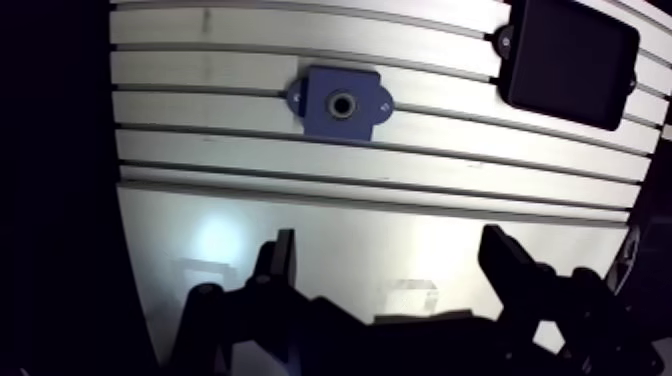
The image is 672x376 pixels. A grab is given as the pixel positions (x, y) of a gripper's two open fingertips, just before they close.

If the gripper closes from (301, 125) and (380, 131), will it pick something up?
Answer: Yes

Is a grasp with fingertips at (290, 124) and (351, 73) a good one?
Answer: No

